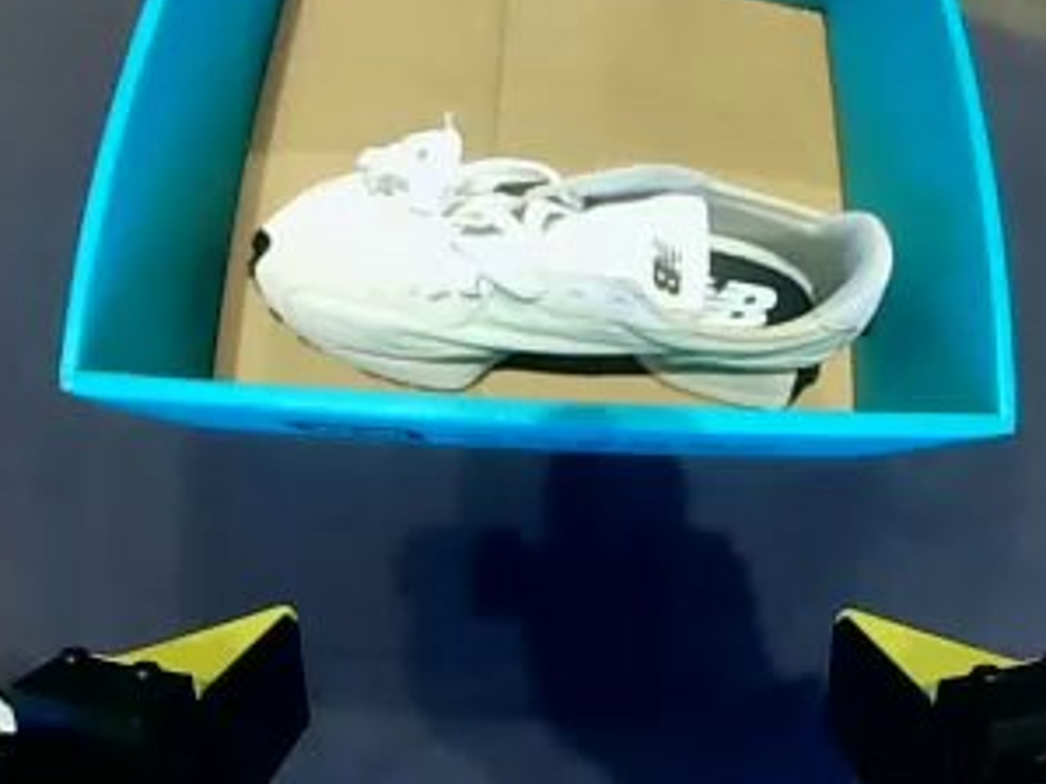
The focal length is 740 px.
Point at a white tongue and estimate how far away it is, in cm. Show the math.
Pixel: (648, 239)
Edge pixels: (540, 252), (708, 252)
Apparent size = 708 - 540 = 168 px
Real size ≈ 6.8 cm
Depth = focal length * real size / apparent size = 740 * 6.8 / 168 = 30.0 cm
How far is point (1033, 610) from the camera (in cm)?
38.8
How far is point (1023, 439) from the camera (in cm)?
40.8
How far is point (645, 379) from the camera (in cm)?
38.8
